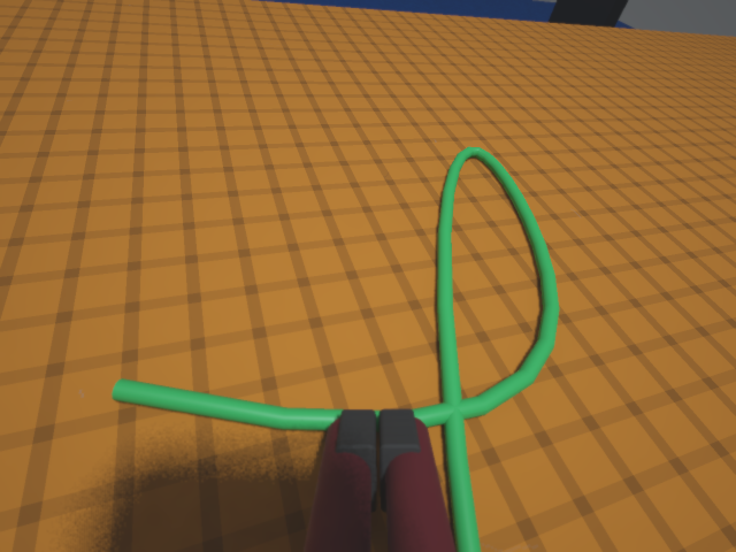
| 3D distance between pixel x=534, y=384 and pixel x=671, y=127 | 28.0 cm |
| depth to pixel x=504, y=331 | 14.5 cm |
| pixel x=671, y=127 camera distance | 30.1 cm |
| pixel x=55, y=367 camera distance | 11.2 cm |
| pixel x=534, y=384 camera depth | 13.2 cm |
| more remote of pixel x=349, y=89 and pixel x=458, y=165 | pixel x=349, y=89 |
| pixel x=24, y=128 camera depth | 18.3 cm |
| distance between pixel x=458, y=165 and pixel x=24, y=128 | 20.2 cm |
